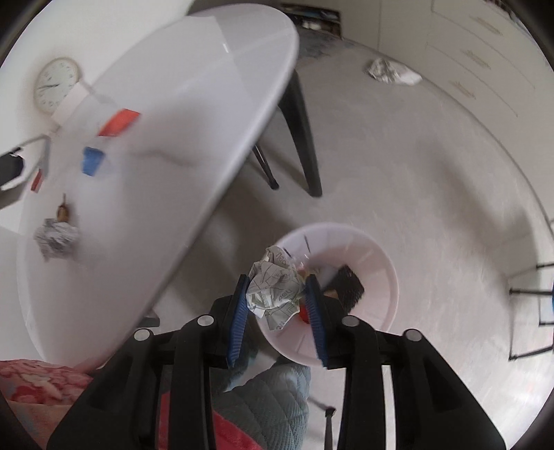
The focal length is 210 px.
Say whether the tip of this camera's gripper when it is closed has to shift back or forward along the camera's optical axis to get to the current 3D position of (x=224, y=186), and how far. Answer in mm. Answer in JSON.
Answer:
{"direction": "forward", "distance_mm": 45}

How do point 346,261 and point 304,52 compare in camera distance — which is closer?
point 346,261

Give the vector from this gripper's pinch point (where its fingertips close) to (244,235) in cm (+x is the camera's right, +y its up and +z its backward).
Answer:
(-14.3, 0.3, -83.2)

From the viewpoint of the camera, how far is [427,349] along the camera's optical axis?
0.172 feet

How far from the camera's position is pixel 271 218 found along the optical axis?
0.958 m

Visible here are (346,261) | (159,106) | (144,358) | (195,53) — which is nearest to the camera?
(144,358)

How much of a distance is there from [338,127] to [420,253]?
76.7 cm

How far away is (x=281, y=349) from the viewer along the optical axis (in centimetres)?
32.3

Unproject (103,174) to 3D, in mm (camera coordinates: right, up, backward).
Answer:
(-240, 74, -218)

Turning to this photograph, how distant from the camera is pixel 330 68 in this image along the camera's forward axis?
1.201 metres

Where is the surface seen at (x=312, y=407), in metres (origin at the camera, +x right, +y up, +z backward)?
(0.157, -0.789, -0.682)

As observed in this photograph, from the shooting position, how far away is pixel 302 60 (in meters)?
1.288

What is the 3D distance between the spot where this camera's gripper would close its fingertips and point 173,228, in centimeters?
10.2

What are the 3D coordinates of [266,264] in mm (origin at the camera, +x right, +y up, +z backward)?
(-6, -22, -126)

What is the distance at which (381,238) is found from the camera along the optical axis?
2.741 ft

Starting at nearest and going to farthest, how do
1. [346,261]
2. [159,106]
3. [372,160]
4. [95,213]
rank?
[95,213]
[159,106]
[346,261]
[372,160]

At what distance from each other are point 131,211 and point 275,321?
7.03 inches

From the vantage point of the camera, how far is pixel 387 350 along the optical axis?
6.2cm

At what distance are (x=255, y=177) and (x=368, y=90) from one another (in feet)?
3.113

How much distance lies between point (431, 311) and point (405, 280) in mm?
200

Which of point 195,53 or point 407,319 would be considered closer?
point 195,53

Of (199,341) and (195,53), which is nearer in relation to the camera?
(199,341)

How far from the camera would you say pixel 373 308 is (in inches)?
15.03

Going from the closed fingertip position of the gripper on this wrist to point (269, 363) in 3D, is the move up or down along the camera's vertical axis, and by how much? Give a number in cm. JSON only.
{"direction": "down", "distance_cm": 53.1}

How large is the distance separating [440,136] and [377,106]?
0.430m

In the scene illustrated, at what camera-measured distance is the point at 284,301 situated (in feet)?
0.378

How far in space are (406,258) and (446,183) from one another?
0.481m
